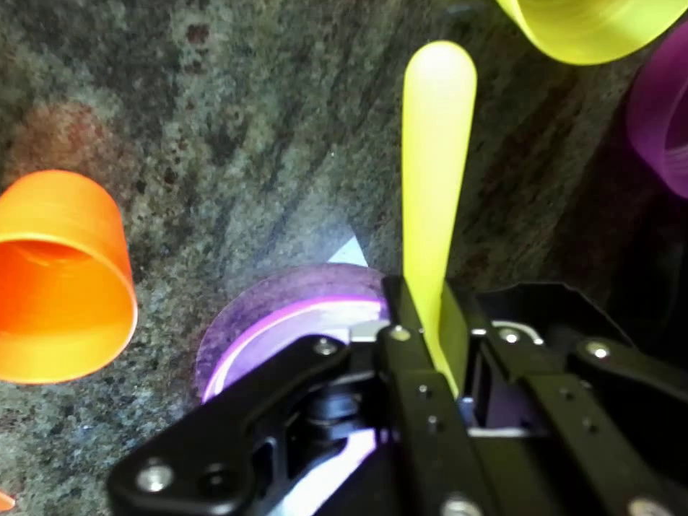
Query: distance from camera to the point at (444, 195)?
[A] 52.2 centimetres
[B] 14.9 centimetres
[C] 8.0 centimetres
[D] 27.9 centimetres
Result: B
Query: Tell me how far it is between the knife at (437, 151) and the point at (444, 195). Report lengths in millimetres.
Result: 12 millimetres
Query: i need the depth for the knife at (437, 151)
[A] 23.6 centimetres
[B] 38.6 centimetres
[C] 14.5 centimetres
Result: C
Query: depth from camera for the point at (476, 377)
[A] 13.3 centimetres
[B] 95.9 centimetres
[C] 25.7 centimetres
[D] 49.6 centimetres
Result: A
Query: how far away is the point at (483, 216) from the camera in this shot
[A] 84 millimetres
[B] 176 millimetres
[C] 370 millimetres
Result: C
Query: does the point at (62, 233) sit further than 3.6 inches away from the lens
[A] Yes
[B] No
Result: A
